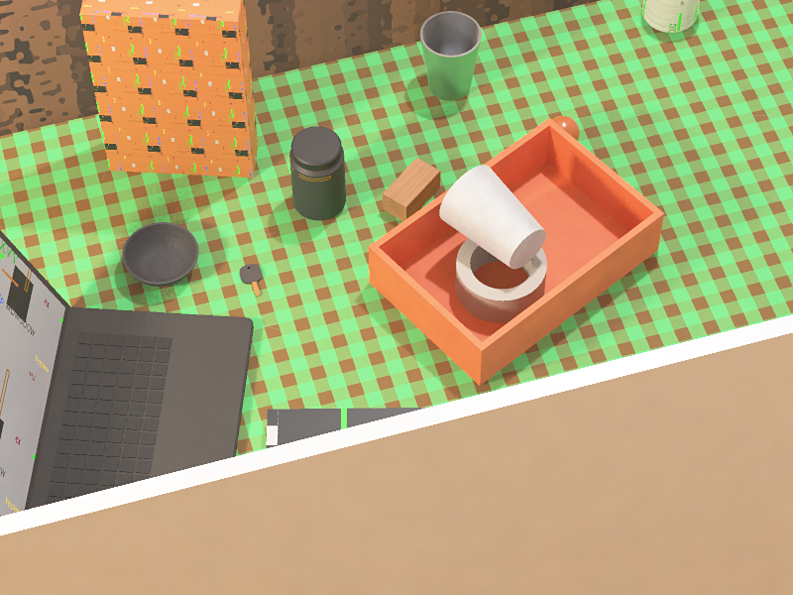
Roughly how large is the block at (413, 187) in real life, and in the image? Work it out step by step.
True size ~ 8.1 cm
Opposite edges: (390, 212), (433, 166)
Size in the image = sqrt((433 - 390)**2 + (212 - 166)**2) = 63 px
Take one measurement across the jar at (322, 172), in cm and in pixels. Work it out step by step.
True size ~ 6.4 cm
Opposite edges: (291, 174), (344, 172)
Size in the image = sqrt((344 - 291)**2 + (174 - 172)**2) = 53 px
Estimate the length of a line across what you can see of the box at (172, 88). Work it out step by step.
True size ~ 19.1 cm
Opposite edges: (94, 88), (252, 88)
Size in the image = 252 - 94 = 158 px
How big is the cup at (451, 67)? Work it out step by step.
True size ~ 11.6 cm
Opposite edges: (451, 11), (451, 100)
Size in the image = 100 - 11 = 89 px
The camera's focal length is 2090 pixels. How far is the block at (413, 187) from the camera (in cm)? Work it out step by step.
Depth = focal length * true size / size in the image = 2090 * 8.1 / 63 = 268.7 cm
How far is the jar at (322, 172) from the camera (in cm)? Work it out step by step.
Depth = focal length * true size / size in the image = 2090 * 6.4 / 53 = 252.4 cm
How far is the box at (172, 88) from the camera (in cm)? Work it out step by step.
Depth = focal length * true size / size in the image = 2090 * 19.1 / 158 = 252.7 cm
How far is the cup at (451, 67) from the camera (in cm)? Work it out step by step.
Depth = focal length * true size / size in the image = 2090 * 11.6 / 89 = 272.4 cm
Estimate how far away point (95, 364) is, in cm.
248.4
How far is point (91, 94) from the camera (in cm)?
307.7
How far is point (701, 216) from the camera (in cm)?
262.1
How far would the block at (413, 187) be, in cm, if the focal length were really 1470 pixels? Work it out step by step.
Depth = focal length * true size / size in the image = 1470 * 8.1 / 63 = 189.0 cm
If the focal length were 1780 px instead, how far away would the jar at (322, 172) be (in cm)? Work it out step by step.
Depth = focal length * true size / size in the image = 1780 * 6.4 / 53 = 214.9 cm
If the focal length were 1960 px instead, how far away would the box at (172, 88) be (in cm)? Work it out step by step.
Depth = focal length * true size / size in the image = 1960 * 19.1 / 158 = 236.9 cm
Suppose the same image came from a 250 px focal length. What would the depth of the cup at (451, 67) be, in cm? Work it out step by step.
Depth = focal length * true size / size in the image = 250 * 11.6 / 89 = 32.6 cm
